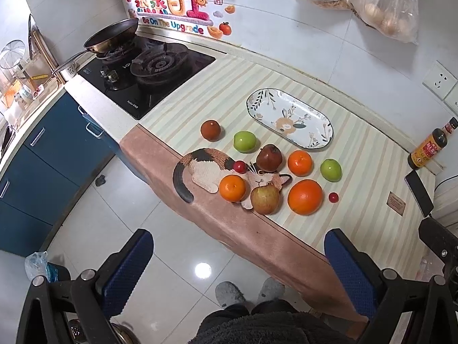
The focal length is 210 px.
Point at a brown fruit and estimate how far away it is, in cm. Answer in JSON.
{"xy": [269, 158], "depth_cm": 48.9}
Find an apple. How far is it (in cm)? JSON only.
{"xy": [331, 170], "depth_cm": 48.6}
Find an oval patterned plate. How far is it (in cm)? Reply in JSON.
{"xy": [279, 110], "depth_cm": 62.1}
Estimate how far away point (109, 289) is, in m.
0.064
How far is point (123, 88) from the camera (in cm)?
70.0
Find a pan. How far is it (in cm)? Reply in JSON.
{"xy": [121, 28], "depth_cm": 79.5}
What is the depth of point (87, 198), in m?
1.301
